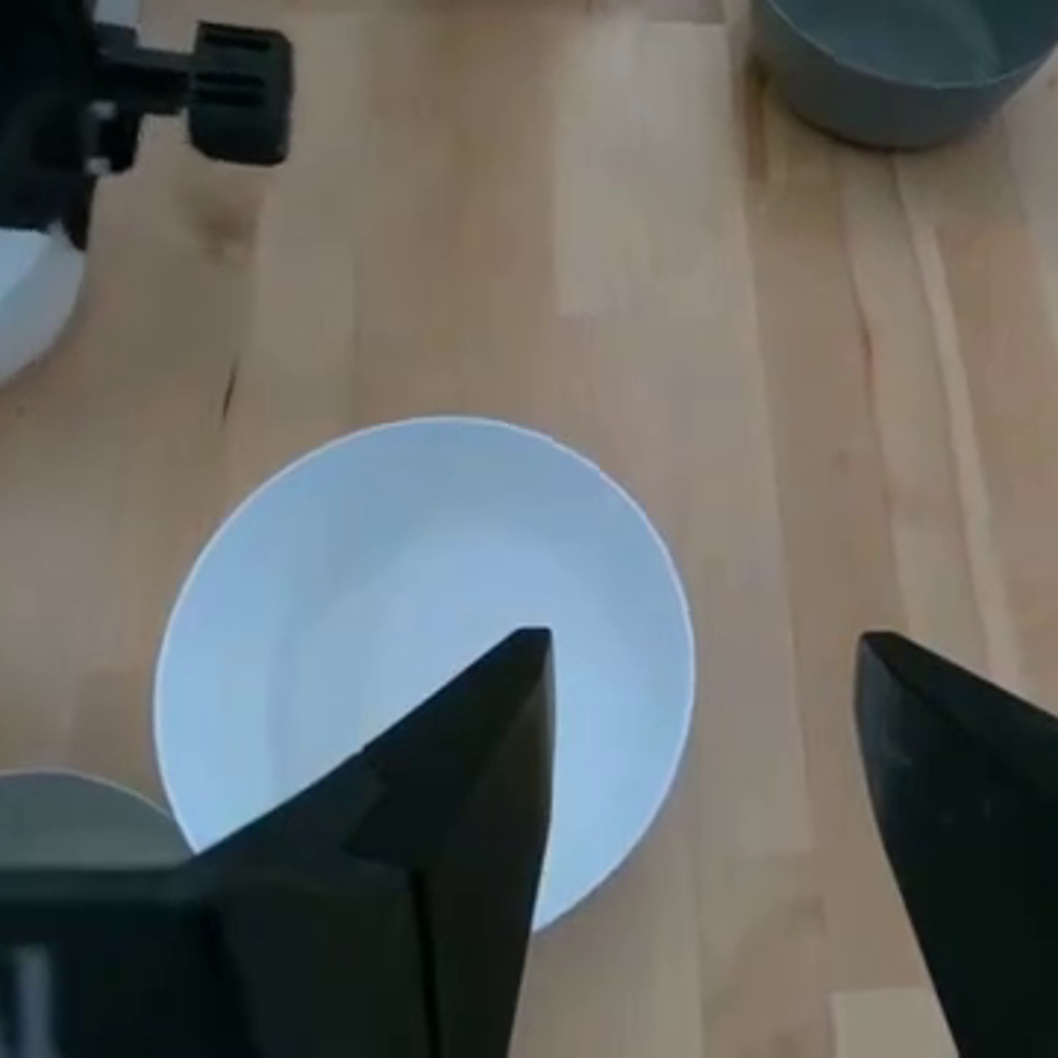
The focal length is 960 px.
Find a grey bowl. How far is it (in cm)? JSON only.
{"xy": [903, 101], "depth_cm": 44.3}
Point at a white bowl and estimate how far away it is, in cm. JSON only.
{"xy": [445, 533], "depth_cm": 33.5}
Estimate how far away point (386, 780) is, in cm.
7.1
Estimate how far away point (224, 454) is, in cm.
40.2
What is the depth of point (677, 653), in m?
0.294
